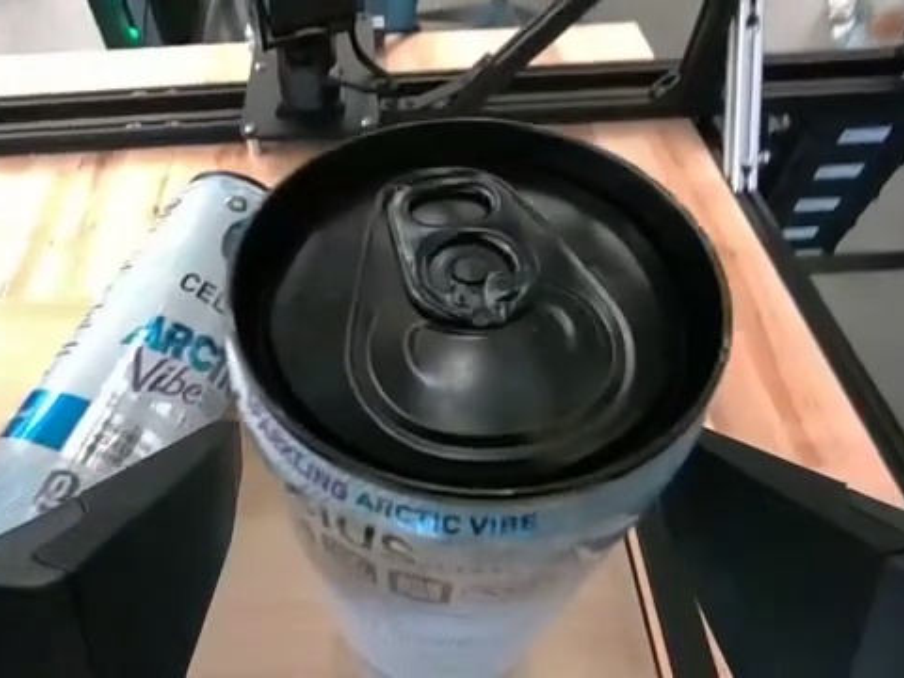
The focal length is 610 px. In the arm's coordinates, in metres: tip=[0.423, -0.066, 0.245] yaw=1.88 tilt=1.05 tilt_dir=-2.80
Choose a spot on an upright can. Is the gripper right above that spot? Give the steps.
Upright can: at (475, 377)
Where the gripper would land: (442, 450)
Error right in the picture ≈ 0.003 m
Error up in the picture ≈ -0.010 m (measured in the arm's xy plane; from this camera angle, the point appears above the landing spot)
Picture right, in the arm's axes = (cos(yaw), sin(yaw)) = (cos(1.88), sin(1.88)) = (-0.304, 0.953)
Picture up, in the arm's axes = (-sin(yaw), cos(yaw)) = (-0.953, -0.304)
Move = error right · picture right + error up · picture up = 0.003 · (-0.304, 0.953) + (-0.010) · (-0.953, -0.304) = (0.009, 0.006) m
Target = tip + move = (0.423, -0.066) + (0.009, 0.006) = (0.432, -0.060) m
Distance to move = √(0.009² + 0.006²) = 0.011 m
Lined up (within 0.02 m)? 0.011 < 0.02, so yes
